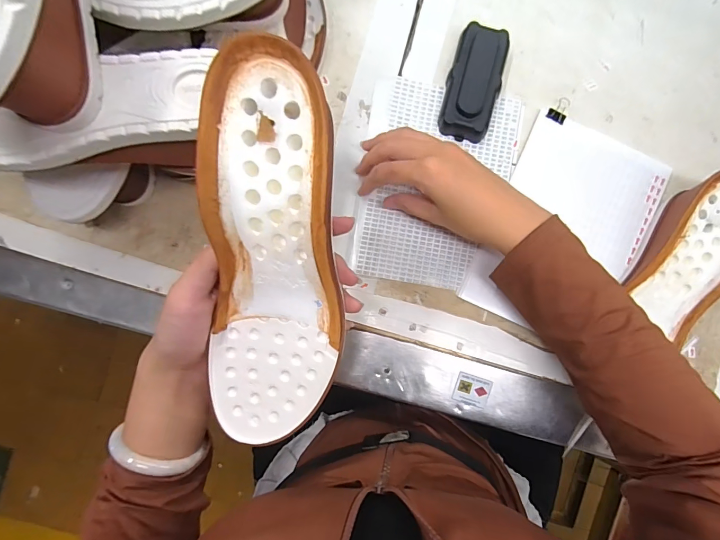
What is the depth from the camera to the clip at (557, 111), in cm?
38.6
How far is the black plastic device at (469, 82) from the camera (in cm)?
37.5
